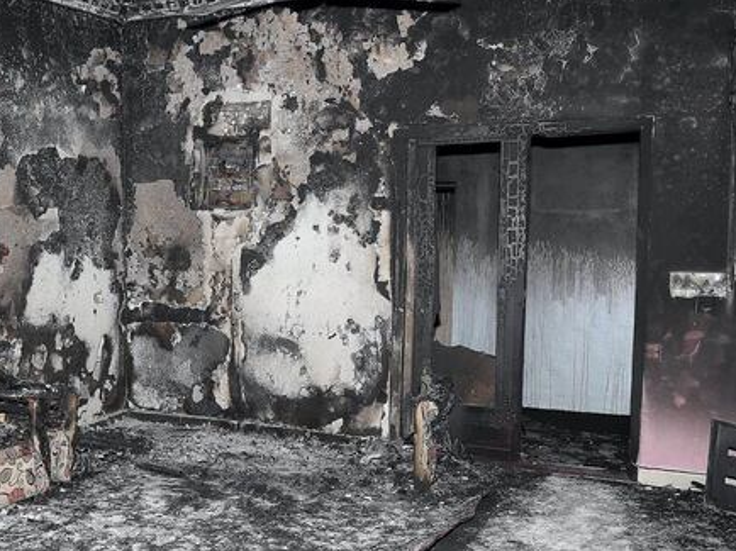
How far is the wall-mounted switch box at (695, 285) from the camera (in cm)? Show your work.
Edge pixels: (668, 285), (730, 285)
True size: about 39.6 cm
Size in the image = 730 - 668 = 62 px
Focal length: about 870 px
Distance = focal length * true size / size in the image = 870 * 39.6 / 62 = 555.7 cm
